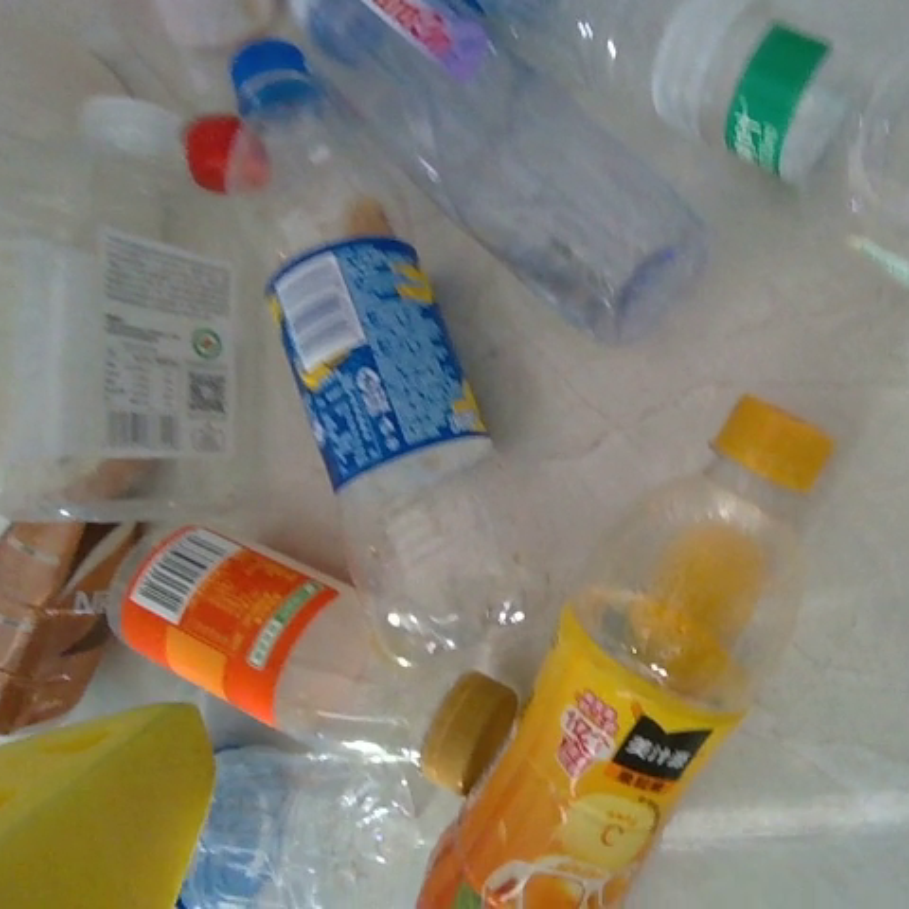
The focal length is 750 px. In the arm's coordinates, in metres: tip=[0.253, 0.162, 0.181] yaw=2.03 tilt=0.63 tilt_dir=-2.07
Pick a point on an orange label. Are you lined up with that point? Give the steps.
Orange label: pixel (216, 610)
Where the gripper would land, going straight down: (762, 588)
Error right in the picture ≈ -0.187 m
Error up in the picture ≈ -0.011 m
Picture right, in the arm's axes = (cos(yaw), sin(yaw)) = (cos(2.03), sin(2.03)) = (-0.443, 0.896)
Picture up, in the arm's axes = (-sin(yaw), cos(yaw)) = (-0.896, -0.443)
Move = error right * picture right + error up * picture up = -0.187 * (-0.443, 0.896) + (-0.011) * (-0.896, -0.443) = (0.093, -0.163) m
New position = tip + move = (0.253, 0.162) + (0.093, -0.163) = (0.346, -0.001) m
Distance to move = sqrt(0.093^2 + (-0.163)^2) = 0.188 m
Lined up (within 0.02 m)? 0.188 >= 0.02, so no
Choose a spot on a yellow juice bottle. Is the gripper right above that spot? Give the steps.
Yellow juice bottle: pixel (682, 606)
Where the gripper would land, going straight down: (762, 588)
Error right in the picture ≈ -0.018 m
Error up in the picture ≈ -0.002 m
Picture right, in the arm's axes = (cos(yaw), sin(yaw)) = (cos(2.03), sin(2.03)) = (-0.443, 0.896)
Picture up, in the arm's axes = (-sin(yaw), cos(yaw)) = (-0.896, -0.443)
Move = error right * picture right + error up * picture up = -0.018 * (-0.443, 0.896) + (-0.002) * (-0.896, -0.443) = (0.010, -0.015) m
New position = tip + move = (0.253, 0.162) + (0.010, -0.015) = (0.263, 0.147) m
Distance to move = sqrt(0.010^2 + (-0.015)^2) = 0.018 m
Lined up (within 0.02 m)? 0.018 < 0.02, so yes
